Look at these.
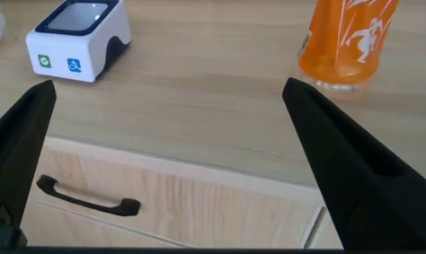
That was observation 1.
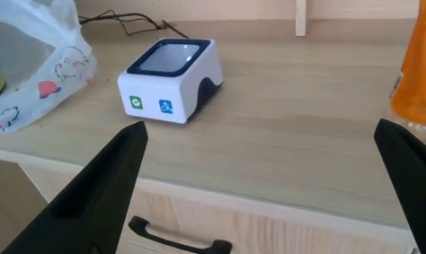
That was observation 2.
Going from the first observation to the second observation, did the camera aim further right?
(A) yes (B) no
(B) no
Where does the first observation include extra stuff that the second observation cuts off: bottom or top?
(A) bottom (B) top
(A) bottom
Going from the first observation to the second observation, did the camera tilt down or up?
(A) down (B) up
(B) up
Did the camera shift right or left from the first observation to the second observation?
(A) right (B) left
(B) left
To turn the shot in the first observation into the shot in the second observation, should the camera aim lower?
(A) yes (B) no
(B) no
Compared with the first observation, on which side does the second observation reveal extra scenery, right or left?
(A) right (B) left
(B) left
